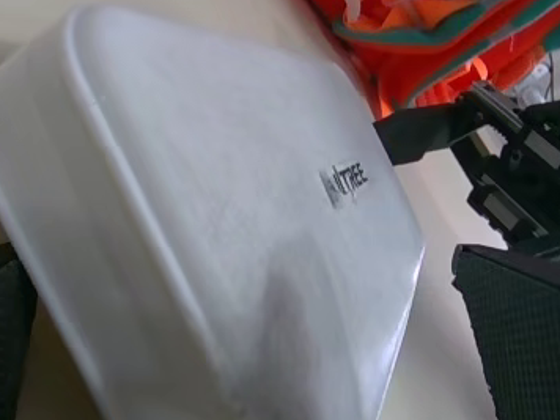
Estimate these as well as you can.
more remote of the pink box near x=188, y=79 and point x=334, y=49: Not in this picture.
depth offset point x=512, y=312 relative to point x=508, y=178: -18.7 cm.
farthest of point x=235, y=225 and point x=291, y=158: Point x=291, y=158.
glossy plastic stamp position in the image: No glossy plastic stamp in view.
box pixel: x=206, y=302
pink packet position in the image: Not visible.
